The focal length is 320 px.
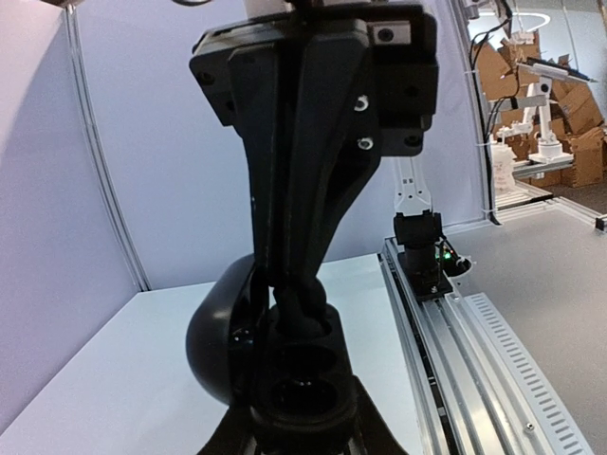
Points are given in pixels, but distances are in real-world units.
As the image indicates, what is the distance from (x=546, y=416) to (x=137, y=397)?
1.882 feet

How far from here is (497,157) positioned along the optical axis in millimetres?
909

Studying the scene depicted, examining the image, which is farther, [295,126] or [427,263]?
[427,263]

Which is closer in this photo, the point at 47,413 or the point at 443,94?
the point at 47,413

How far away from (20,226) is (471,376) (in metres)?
0.873

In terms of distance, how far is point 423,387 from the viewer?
347 mm

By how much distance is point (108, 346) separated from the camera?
0.603 m

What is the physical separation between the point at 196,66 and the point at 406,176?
1.476 feet

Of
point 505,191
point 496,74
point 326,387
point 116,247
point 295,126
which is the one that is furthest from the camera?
point 496,74

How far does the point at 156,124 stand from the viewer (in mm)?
783

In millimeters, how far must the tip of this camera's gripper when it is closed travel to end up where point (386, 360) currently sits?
370

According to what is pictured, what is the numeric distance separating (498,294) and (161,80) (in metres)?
0.908

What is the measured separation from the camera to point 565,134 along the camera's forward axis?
2913 mm

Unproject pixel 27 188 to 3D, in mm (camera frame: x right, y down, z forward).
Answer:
(-633, -80, 556)

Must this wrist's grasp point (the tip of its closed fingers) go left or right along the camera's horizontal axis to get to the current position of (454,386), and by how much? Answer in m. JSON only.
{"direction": "right", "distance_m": 0.188}

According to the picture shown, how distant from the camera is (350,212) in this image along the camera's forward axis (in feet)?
2.622

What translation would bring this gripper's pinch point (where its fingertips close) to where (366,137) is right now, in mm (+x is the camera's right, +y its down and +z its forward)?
(26, -86, 31)

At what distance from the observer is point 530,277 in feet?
1.565

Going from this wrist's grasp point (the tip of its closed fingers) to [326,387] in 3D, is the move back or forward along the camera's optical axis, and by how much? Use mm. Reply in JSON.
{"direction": "back", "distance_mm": 24}

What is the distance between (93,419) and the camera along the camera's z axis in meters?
0.379

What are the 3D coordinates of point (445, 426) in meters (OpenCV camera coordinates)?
(0.158, 0.223, 0.281)

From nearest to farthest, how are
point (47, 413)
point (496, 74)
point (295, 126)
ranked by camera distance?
point (295, 126) < point (47, 413) < point (496, 74)

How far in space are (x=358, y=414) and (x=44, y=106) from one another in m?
0.947

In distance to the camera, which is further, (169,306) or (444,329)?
(169,306)

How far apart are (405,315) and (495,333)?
0.518ft

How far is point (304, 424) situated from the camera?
0.182 feet

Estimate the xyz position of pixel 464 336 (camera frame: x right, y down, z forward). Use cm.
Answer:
(23.5, 16.5, 40.5)
